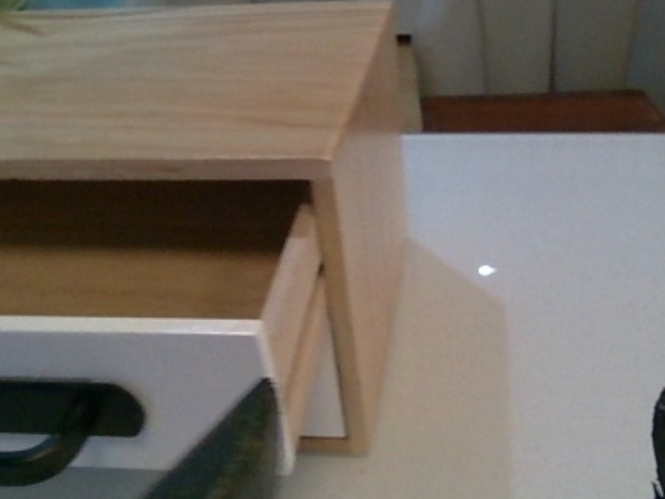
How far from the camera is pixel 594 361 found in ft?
1.687

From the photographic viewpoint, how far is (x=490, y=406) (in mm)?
486

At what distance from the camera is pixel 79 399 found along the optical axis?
278mm

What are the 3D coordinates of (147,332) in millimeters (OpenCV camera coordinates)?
(-65, 30, 262)

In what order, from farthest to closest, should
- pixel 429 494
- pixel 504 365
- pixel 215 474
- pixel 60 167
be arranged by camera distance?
pixel 504 365
pixel 429 494
pixel 60 167
pixel 215 474

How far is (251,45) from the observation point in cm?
48.1

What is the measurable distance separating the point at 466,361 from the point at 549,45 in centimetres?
73.3

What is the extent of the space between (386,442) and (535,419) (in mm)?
103

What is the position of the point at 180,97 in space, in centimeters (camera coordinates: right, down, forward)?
(-8.5, -8.6, 41.4)

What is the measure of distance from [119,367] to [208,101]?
18.2 cm

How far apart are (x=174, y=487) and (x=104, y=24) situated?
538mm

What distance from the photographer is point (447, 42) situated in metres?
1.082

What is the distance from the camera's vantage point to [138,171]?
356mm

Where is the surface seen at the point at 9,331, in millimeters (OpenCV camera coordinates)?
(-117, 30, 273)

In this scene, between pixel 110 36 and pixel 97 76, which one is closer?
pixel 97 76

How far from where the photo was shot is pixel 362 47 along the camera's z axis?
0.457 meters

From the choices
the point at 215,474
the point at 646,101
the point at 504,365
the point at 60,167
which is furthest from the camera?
the point at 646,101

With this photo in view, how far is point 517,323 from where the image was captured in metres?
0.556

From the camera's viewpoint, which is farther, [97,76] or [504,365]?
[504,365]

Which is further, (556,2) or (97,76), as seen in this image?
(556,2)

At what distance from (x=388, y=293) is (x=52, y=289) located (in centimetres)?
22.5

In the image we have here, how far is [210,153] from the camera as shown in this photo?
0.349m

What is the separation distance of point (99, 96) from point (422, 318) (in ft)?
0.954
